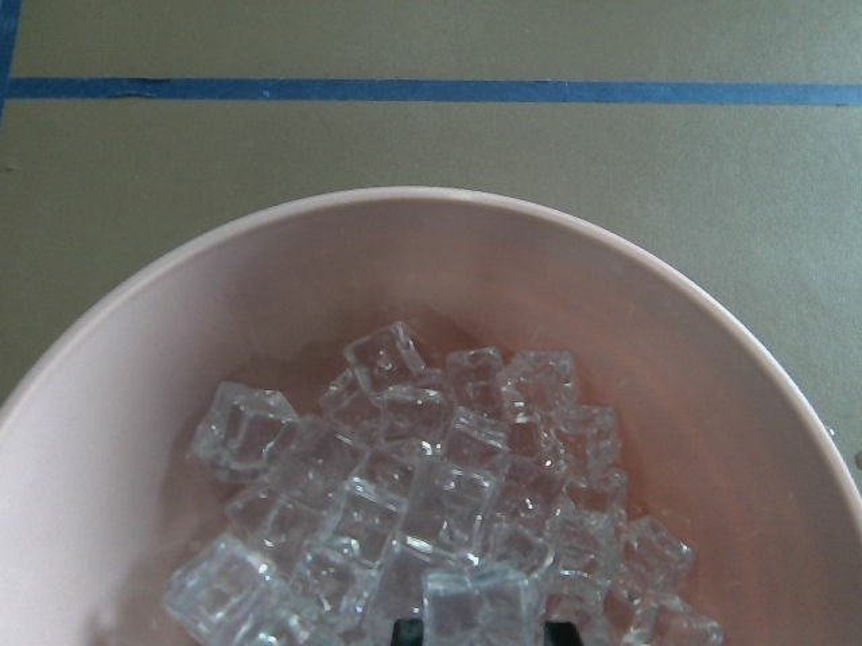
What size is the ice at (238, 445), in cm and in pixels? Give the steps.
True size ~ 3.0 cm
Opposite edges: (221, 479), (268, 390)
Size in pixels = sqrt((268 - 221)**2 + (479 - 390)**2) = 101 px
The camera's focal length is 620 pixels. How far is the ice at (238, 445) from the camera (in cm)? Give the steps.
Depth = focal length * true size / size in pixels = 620 * 3.0 / 101 = 18.4 cm
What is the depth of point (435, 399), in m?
0.196
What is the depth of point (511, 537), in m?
0.179
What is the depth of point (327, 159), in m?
0.256
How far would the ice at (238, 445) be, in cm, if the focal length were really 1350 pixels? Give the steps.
Depth = focal length * true size / size in pixels = 1350 * 3.0 / 101 = 40.1 cm
